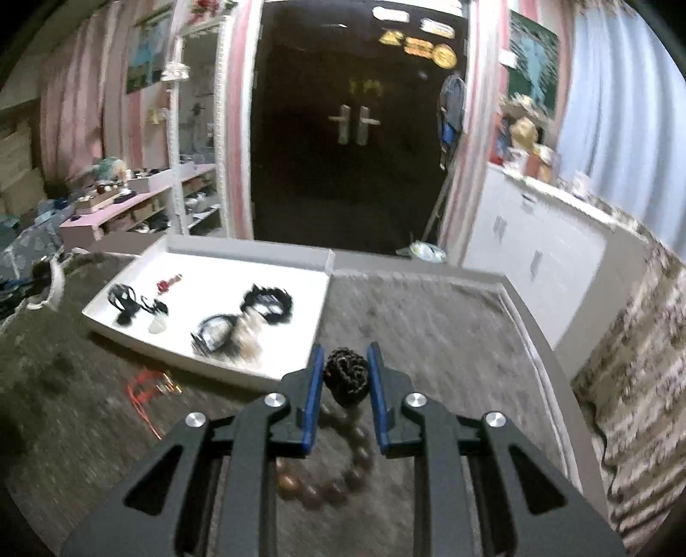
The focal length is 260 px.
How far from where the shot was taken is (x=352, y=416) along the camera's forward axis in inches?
8.65

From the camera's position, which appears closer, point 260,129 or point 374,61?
point 374,61

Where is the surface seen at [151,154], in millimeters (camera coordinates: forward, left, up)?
(1350, 1376, 906)

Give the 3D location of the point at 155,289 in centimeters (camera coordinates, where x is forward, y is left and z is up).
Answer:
(33.9, 29.6, -1.3)

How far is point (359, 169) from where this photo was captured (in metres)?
1.686

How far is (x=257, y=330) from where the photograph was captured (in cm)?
26.0

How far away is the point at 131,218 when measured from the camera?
119.7 centimetres

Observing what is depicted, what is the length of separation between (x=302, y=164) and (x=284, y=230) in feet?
1.758

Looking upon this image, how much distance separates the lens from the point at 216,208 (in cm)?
213.7

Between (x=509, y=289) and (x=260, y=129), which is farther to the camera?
(x=260, y=129)

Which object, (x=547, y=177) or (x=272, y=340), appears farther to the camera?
(x=547, y=177)

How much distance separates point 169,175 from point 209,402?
68.86 inches

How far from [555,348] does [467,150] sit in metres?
1.303

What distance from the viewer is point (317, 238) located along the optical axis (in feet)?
6.537

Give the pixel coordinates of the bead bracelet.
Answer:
(339,480)

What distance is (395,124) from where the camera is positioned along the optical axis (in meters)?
1.493

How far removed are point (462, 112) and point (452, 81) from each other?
234mm

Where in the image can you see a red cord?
(144, 392)

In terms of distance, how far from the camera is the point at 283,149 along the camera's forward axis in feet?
5.394
